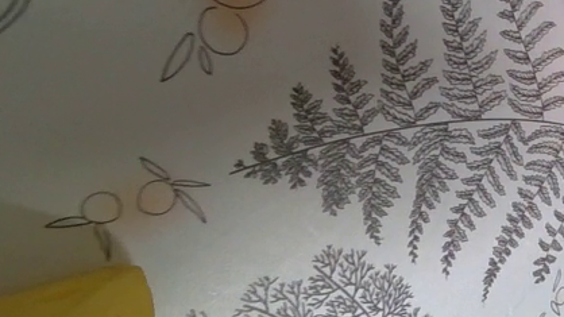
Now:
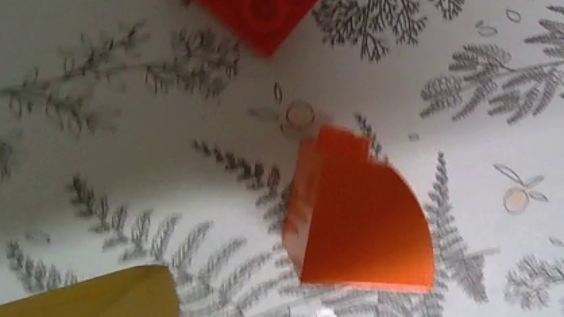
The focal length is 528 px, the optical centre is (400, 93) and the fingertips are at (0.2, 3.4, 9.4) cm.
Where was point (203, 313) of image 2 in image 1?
[523, 97]
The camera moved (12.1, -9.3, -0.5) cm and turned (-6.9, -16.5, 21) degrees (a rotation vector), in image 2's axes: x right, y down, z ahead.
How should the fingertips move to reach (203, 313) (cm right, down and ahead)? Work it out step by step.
Same point in image 1: (523, 97)
Lens distortion: small
Corrected for the turn = (523, 97) rotated by (6.9, 16.5, -21) degrees = (679, -50)
Disparity in x = 679 − 203 = 476 px
Pixels from centre = 679 − 400 = 279 px
Depth = (focal length × move right − pixels from centre × move ahead) / disparity = (528 × 12.1 − 279 × (-0.5)) / 476 = (6388.8 − (-139.5)) / 476 = 6528.3 / 476 = 13.7 cm
Right of the camera = (x − centre x) × depth / focal length = (203 − 400) × 13.7 / 528 = -5.1 cm
Down from the camera = (y − centre y) × depth / focal length = (313 − 93) × 13.7 / 528 = 5.7 cm
From the fingertips = (right, down, depth) − fingertips = (-5.1, 5.7, 13.7) − (0.2, 3.4, 9.4) = (-5.3, 2.3, 4.3) cm
Between the fingers? no
